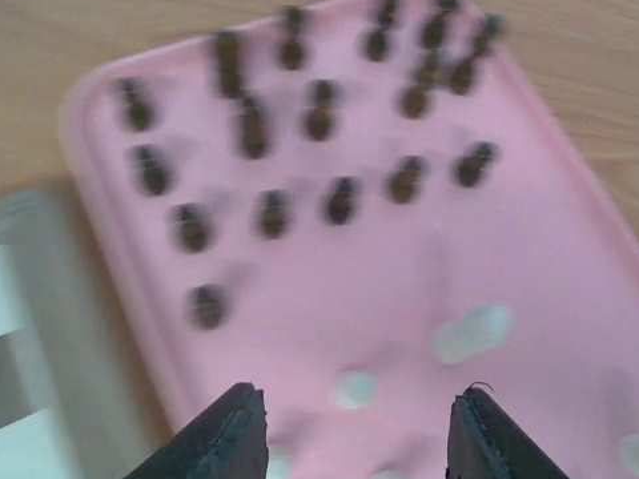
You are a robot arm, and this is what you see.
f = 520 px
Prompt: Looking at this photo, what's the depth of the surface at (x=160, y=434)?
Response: 7.9 inches.

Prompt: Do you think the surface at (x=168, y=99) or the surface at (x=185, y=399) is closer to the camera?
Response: The surface at (x=185, y=399).

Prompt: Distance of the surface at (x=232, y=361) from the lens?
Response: 8.6 inches.

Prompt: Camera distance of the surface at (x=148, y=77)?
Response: 10.2 inches.

